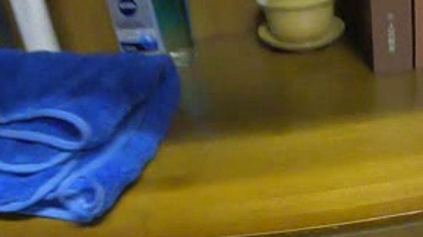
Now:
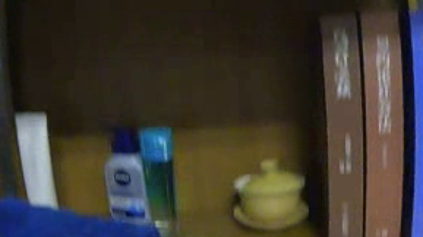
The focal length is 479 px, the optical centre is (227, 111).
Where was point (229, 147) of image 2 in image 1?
out of view
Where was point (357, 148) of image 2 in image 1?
out of view
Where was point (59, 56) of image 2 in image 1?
out of view
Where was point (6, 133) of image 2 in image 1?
out of view
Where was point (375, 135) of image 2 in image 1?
out of view
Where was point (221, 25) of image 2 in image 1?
out of view
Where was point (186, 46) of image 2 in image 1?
out of view
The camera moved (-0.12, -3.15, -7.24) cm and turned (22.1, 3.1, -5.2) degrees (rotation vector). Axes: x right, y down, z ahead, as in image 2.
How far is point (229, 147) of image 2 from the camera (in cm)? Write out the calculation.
Match in image 1: out of view, so can't triangulate
Depth by eye ≈ 61.6 cm
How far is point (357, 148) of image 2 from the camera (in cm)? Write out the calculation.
Match in image 1: out of view, so can't triangulate
Depth by eye ≈ 44.8 cm
